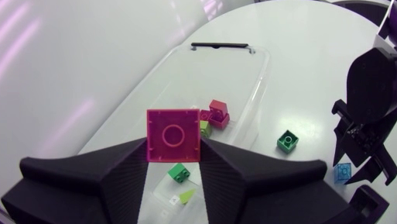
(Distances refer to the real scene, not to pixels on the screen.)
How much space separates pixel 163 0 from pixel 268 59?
0.572 metres

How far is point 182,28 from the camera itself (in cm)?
71.0

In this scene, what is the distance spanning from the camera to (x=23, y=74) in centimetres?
28.7

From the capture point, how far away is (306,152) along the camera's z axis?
11.26 inches

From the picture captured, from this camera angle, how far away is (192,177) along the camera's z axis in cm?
33.3

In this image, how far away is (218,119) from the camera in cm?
37.2

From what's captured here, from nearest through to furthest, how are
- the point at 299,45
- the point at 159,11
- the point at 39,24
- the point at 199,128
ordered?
the point at 199,128 < the point at 39,24 < the point at 299,45 < the point at 159,11

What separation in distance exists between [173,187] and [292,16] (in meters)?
0.767

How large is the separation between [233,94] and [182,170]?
0.173m

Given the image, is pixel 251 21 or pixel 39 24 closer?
pixel 39 24

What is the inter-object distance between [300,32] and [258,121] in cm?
41.1

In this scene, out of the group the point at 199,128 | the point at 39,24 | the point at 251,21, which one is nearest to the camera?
the point at 199,128

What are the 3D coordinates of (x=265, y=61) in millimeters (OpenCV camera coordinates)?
(89, -63, 213)

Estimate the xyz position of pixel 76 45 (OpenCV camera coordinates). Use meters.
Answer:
(-0.354, -0.191, 0.394)

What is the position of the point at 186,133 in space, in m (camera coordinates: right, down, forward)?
(-0.007, 0.013, 0.103)

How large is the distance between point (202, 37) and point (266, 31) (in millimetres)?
266

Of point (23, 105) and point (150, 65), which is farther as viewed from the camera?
point (150, 65)

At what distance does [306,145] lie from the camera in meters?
0.295

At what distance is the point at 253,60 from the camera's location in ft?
0.821

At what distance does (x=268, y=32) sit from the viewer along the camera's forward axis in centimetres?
56.7

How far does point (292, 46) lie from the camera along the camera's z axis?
47.9cm

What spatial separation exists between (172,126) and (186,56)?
0.809 feet
